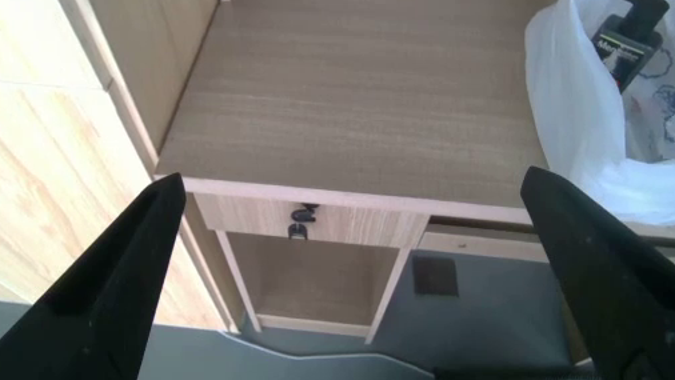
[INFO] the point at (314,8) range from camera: 64.3 centimeters
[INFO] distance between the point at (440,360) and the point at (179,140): 85.6 centimeters
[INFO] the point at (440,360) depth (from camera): 106.6 centimeters
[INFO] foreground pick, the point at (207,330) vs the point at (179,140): the point at (179,140)
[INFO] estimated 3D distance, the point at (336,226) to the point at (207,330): 68.8 centimeters
